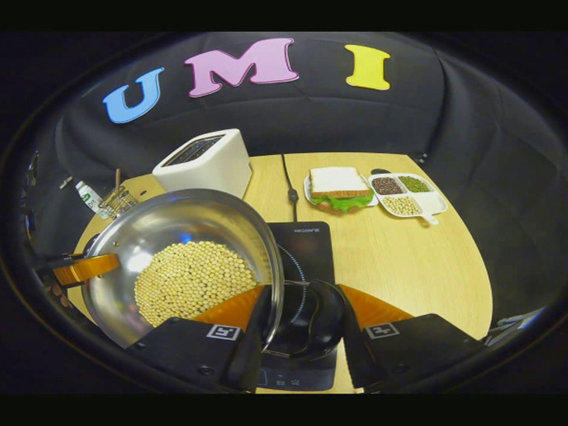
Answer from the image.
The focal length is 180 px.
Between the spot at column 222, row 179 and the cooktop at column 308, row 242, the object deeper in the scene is the spot at column 222, row 179.
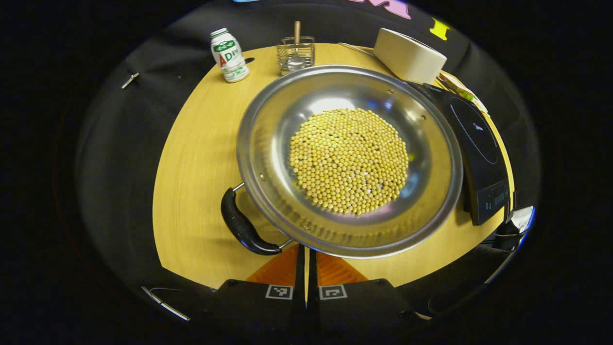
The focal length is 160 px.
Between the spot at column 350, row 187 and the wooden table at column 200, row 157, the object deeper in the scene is the wooden table at column 200, row 157.
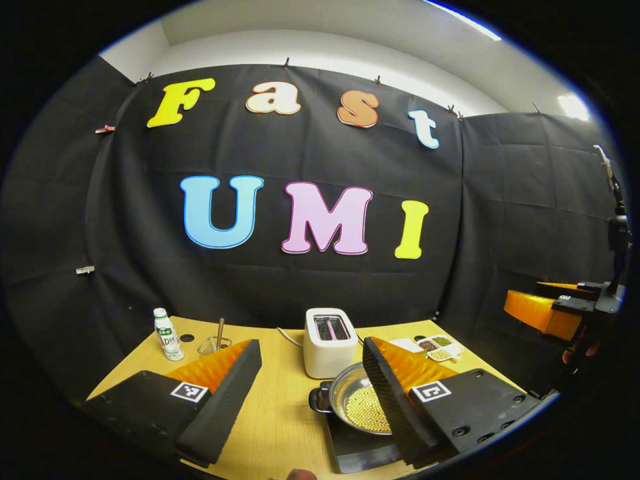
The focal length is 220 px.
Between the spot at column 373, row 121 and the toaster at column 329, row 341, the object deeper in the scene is the spot at column 373, row 121.
